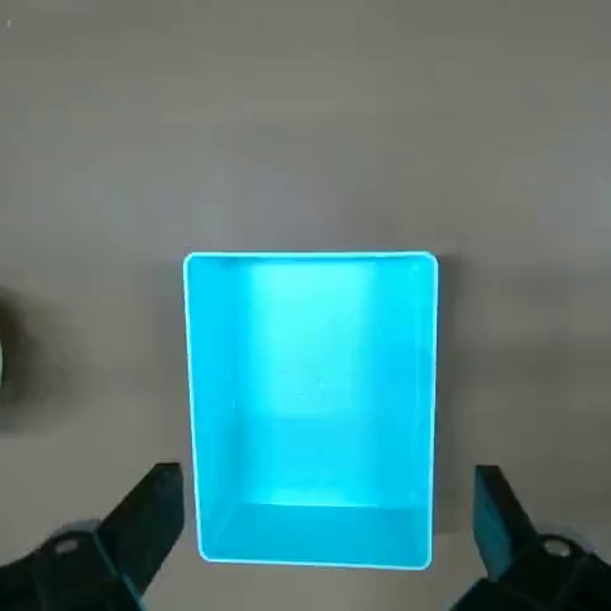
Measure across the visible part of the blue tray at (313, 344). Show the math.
Physical size ≈ 33.8 cm
Edges: (310, 253), (310, 564)
Apparent size = 564 - 253 = 311 px
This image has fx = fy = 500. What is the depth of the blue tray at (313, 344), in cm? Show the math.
Distance from the camera = focal length × physical size / apparent size = 500 × 33.8 / 311 = 54.3 cm
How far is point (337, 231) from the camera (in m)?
0.559
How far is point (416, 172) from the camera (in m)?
0.545
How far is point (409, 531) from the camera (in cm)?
55.8
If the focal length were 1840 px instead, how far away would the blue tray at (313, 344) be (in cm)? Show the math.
Distance from the camera = focal length × physical size / apparent size = 1840 × 33.8 / 311 = 200.0 cm
